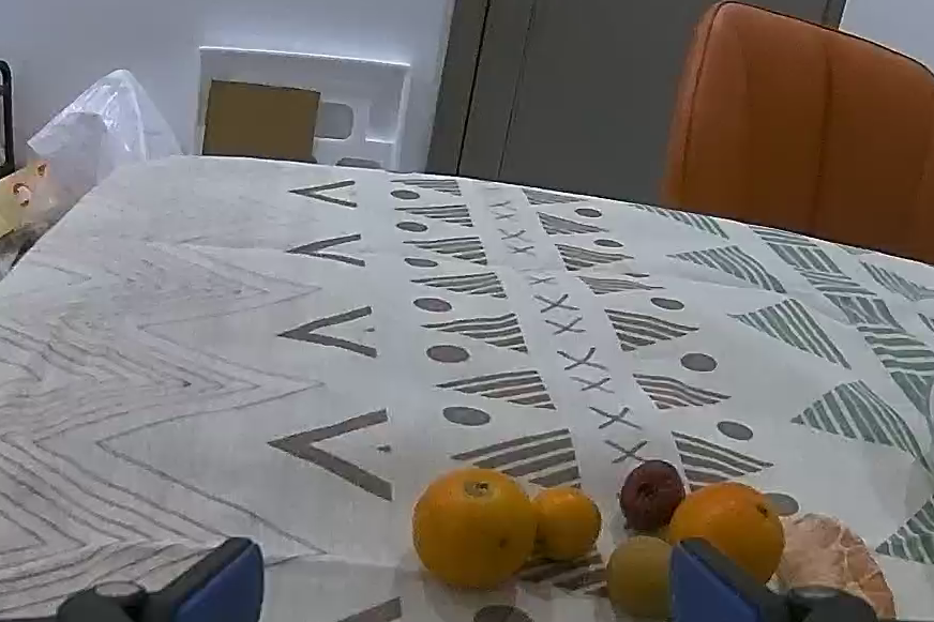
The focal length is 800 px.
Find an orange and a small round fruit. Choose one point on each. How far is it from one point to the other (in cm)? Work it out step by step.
Orange: at (725, 514), depth ≈ 24.7 cm
Small round fruit: at (476, 524), depth ≈ 23.5 cm
Gap across the image ≈ 8.1 cm
Depth gap = 24.7 − 23.5 = 1.2 cm
Distance = √(gap across the image² + depth gap²) = √(8.1² + 1.2²) = 8.2 cm
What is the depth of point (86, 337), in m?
0.315
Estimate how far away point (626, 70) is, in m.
1.669
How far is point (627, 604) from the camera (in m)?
0.241
